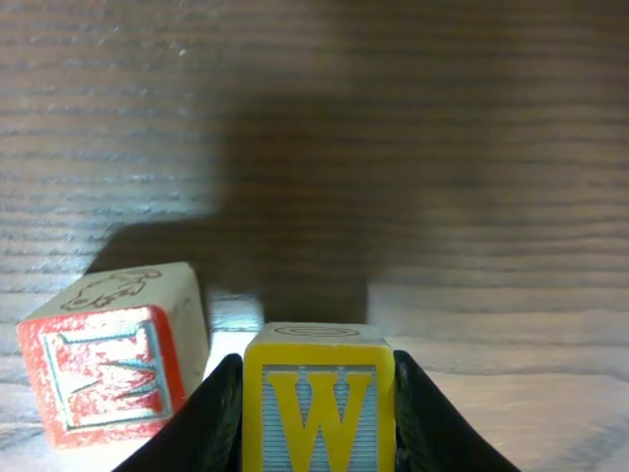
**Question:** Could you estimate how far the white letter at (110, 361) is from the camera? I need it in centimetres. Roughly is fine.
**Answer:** About 9 cm from the camera.

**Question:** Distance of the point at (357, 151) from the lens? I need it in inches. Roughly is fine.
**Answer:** Around 4 in.

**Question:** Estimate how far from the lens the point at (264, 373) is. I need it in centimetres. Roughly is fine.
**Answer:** The depth is 8 cm.

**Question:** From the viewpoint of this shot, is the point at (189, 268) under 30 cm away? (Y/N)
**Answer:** Y

